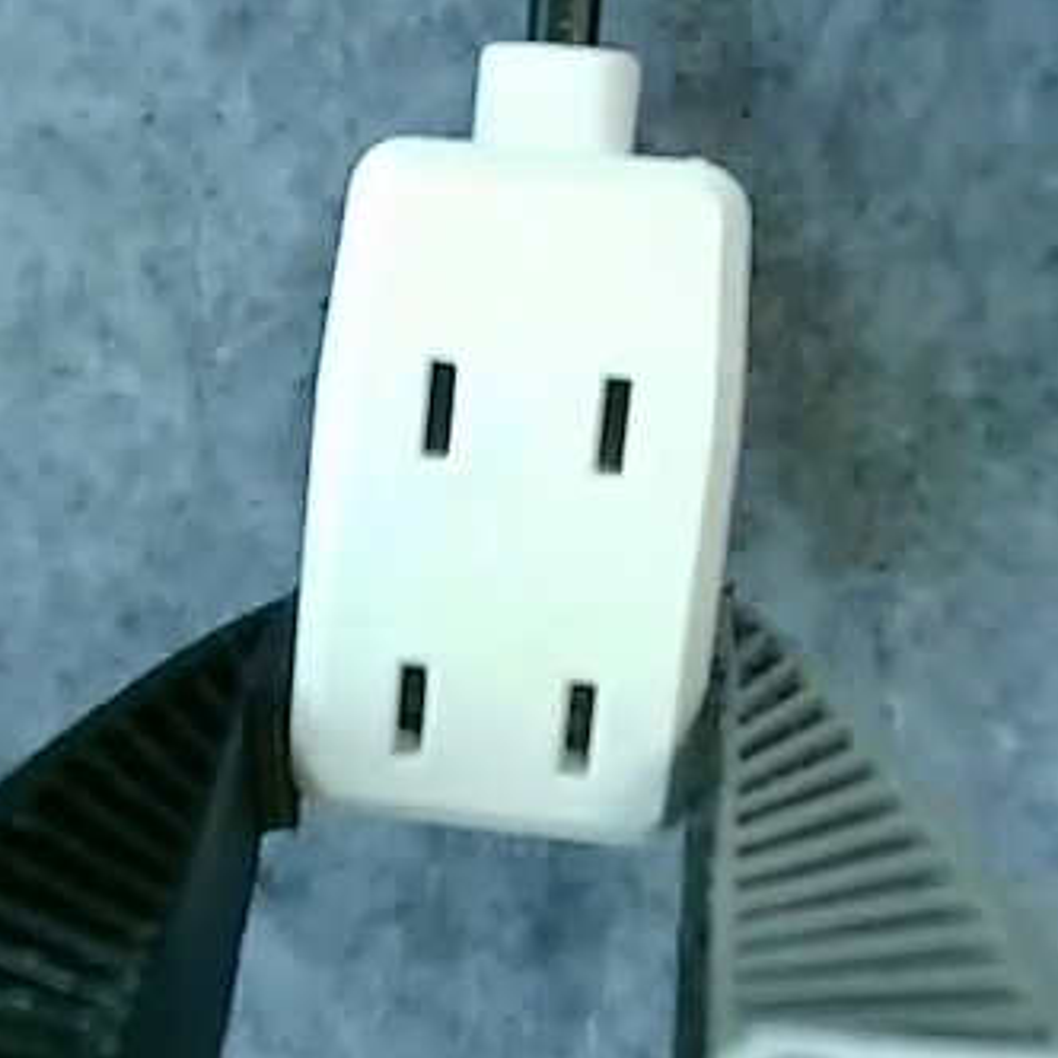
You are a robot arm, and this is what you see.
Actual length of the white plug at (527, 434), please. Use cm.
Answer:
around 6.0 centimeters
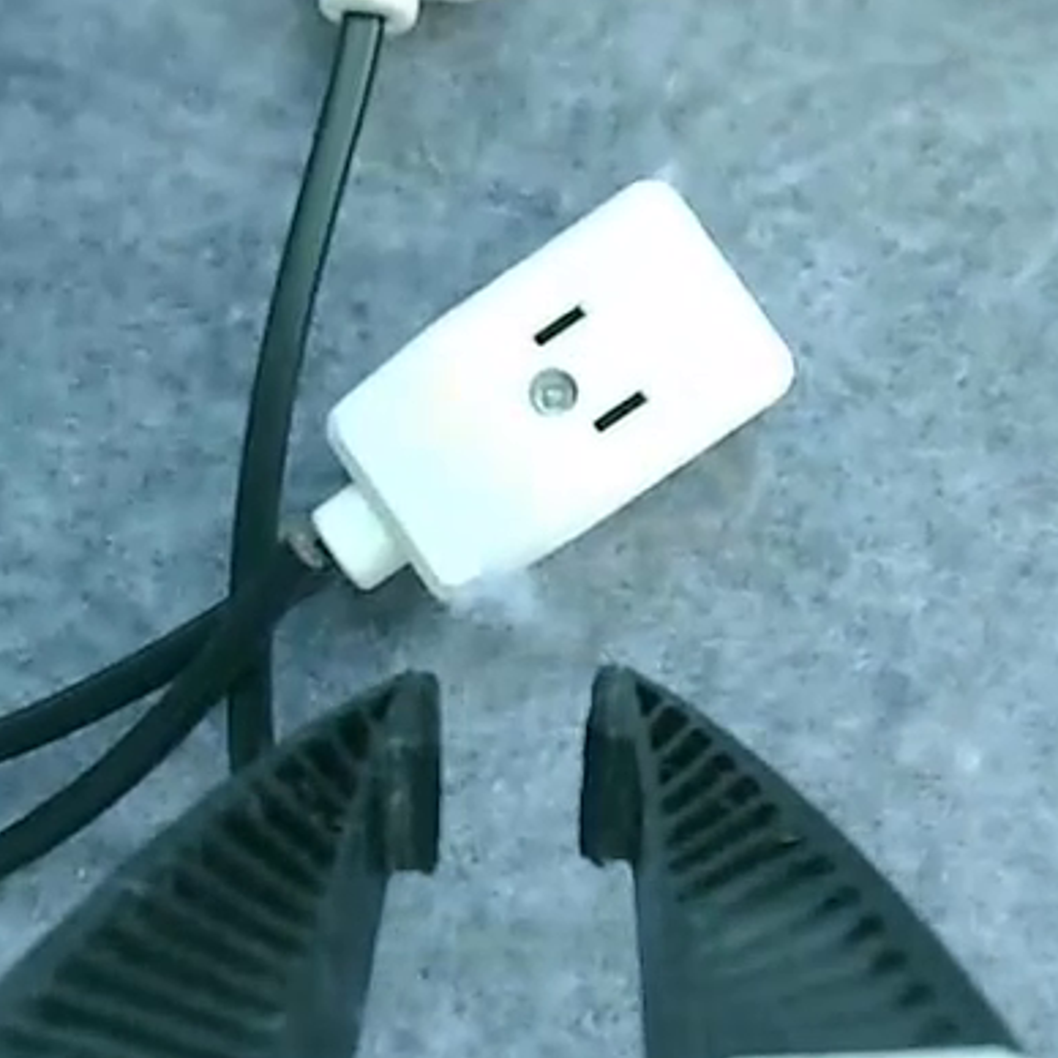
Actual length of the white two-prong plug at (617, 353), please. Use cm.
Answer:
around 5.5 centimeters
